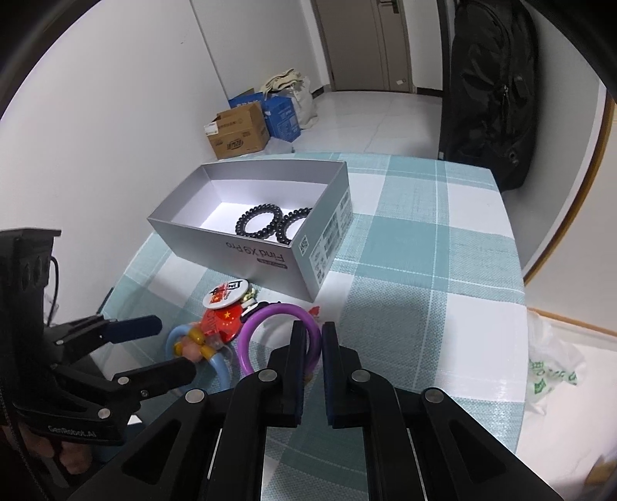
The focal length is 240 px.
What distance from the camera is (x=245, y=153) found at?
3.408 feet

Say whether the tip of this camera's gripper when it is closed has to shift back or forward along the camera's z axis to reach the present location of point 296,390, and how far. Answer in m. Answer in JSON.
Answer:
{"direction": "back", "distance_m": 0.058}

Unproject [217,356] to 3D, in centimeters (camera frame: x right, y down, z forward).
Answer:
(-6.3, 5.8, 13.6)

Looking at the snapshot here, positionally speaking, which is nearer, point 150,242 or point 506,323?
point 506,323

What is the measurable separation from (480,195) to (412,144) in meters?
1.10

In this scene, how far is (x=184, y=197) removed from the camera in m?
0.23

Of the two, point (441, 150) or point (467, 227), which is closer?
point (467, 227)

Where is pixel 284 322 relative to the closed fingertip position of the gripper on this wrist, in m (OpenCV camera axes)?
(-0.023, 0.004, 0.042)

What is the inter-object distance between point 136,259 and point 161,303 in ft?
0.38

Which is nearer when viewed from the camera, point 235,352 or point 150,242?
point 235,352

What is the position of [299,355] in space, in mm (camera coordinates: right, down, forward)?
(-6, 34, 87)

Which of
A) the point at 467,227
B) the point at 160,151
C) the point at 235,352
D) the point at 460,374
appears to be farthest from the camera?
the point at 160,151

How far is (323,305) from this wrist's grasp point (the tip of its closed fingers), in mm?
46

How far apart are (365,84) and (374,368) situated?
259.1 centimetres

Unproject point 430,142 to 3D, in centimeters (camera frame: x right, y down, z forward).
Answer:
(64.8, -69.7, 107.5)

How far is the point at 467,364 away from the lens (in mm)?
121

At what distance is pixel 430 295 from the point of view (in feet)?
0.52

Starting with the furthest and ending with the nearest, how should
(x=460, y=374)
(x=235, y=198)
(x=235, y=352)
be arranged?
1. (x=235, y=198)
2. (x=235, y=352)
3. (x=460, y=374)

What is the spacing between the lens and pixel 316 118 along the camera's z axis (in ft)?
4.85

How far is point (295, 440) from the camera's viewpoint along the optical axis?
0.12m

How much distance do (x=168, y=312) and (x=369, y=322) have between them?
0.18 m

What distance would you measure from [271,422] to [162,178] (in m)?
1.16

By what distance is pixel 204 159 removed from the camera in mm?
1059

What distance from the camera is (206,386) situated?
0.487 ft

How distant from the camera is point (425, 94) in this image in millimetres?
1649

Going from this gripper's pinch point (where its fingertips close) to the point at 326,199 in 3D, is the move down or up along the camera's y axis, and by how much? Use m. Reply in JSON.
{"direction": "up", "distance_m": 0.082}

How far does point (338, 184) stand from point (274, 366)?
0.443 feet
